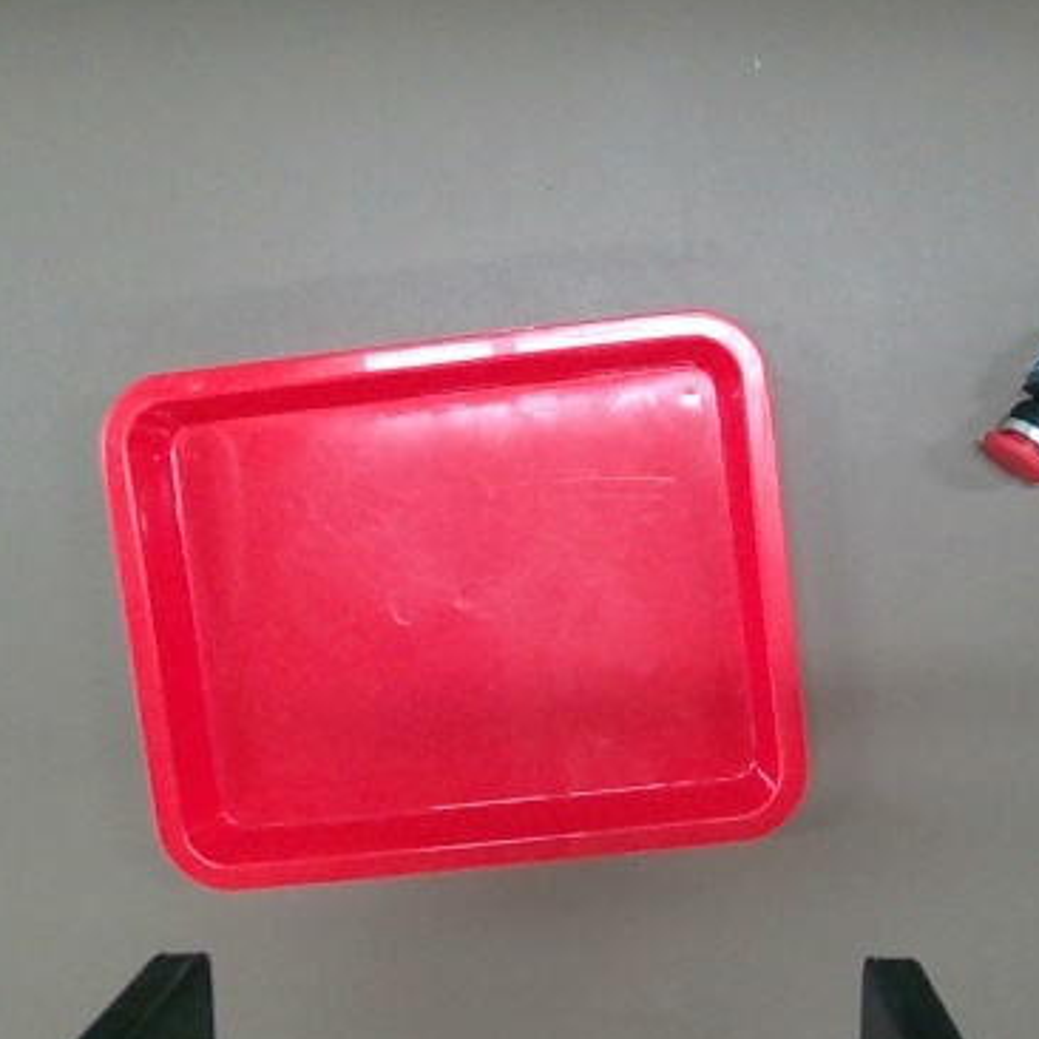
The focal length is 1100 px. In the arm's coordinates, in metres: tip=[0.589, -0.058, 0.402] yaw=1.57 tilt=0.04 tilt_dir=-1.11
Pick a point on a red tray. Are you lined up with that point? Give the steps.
Red tray: pixel (461, 589)
Where the gripper would land: (623, 600)
Error right in the image ≈ -0.084 m
Error up in the image ≈ 0.007 m
Image right, in the arm's axes = (cos(yaw), sin(yaw)) = (cos(1.57), sin(1.57)) = (0.001, 1.000)
Image up, in the arm's axes = (-sin(yaw), cos(yaw)) = (-1.000, 0.001)
Move = error right × image right + error up × image up = -0.084 × (0.001, 1.000) + 0.007 × (-1.000, 0.001) = (-0.007, -0.084) m
Target = tip + move = (0.589, -0.058) + (-0.007, -0.084) = (0.582, -0.142) m
Distance to move = √((-0.007)² + (-0.084)²) = 0.084 m
Lined up (within 0.02 m)? 0.084 ≥ 0.02, so no
